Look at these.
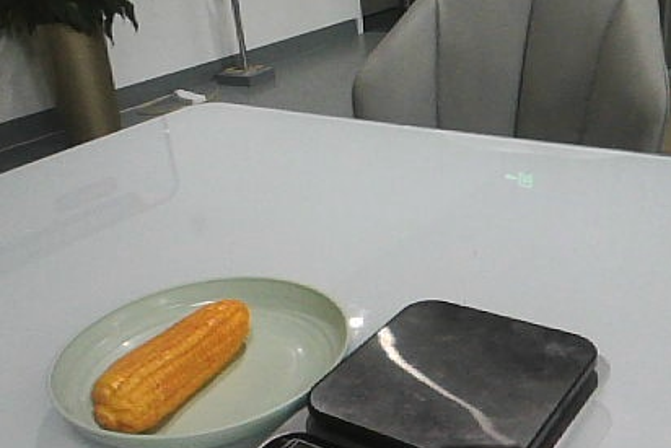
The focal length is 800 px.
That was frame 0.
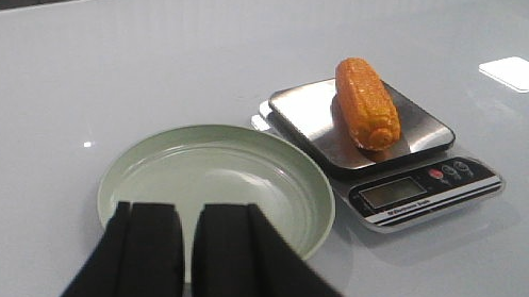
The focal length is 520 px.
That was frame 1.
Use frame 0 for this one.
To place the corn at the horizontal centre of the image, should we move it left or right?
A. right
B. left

A. right

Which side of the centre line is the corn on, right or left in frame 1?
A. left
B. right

B. right

